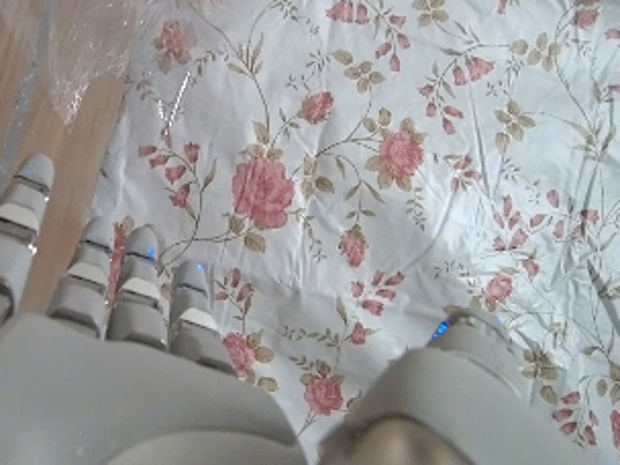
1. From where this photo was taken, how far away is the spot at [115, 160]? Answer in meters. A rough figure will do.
About 0.52 m from the camera.
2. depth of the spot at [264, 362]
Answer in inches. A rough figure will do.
I'd estimate 23 in.
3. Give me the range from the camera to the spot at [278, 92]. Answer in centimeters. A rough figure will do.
About 59 cm.
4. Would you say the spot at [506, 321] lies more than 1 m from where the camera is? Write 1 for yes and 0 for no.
0
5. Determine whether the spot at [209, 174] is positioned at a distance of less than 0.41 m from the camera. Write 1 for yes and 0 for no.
0
